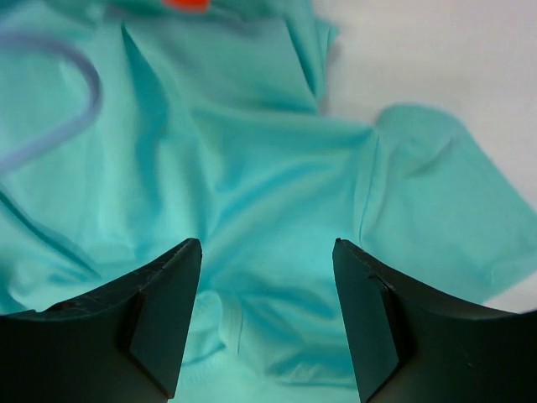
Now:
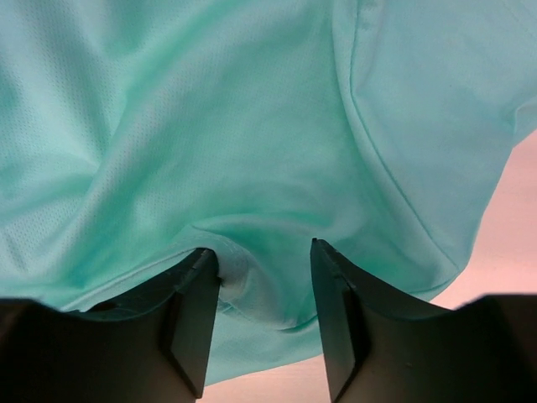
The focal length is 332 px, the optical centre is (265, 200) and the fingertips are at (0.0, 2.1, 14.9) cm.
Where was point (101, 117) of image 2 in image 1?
[204, 227]
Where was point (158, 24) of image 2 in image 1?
[250, 176]
